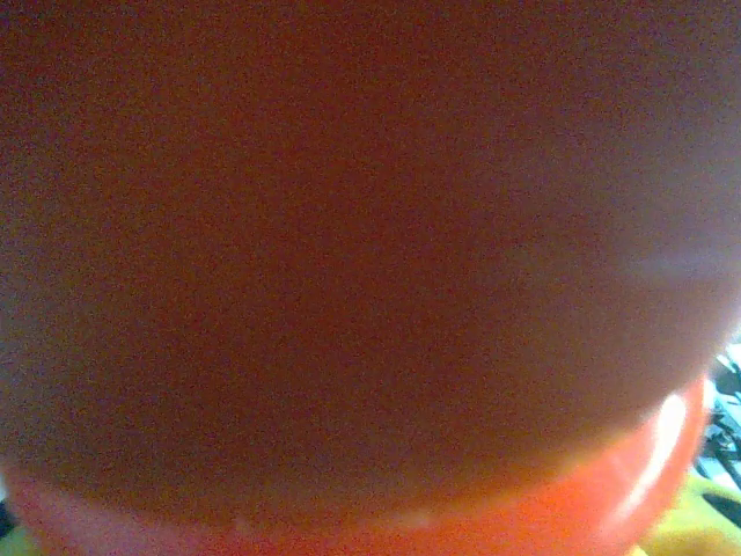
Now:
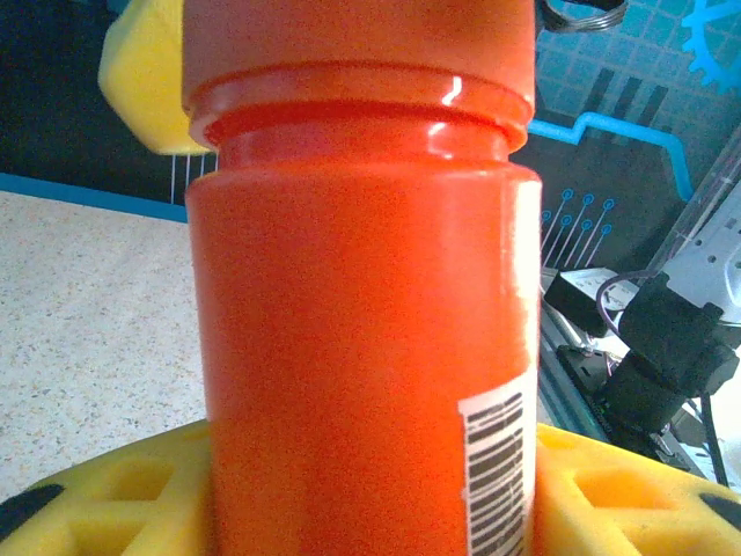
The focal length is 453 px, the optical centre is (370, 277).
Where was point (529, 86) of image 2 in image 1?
moved
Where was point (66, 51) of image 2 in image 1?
out of view
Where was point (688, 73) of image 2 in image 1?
out of view
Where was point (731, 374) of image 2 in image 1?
out of view
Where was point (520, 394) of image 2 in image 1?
out of view
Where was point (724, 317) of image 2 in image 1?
out of view
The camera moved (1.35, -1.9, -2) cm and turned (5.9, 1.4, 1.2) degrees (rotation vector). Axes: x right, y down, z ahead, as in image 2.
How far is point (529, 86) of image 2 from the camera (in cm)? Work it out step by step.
Match in image 1: it moved, so can't triangulate
Depth ≈ 5.8 cm
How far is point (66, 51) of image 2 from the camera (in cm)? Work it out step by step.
Match in image 1: out of view, so can't triangulate
Depth ≈ 51.9 cm
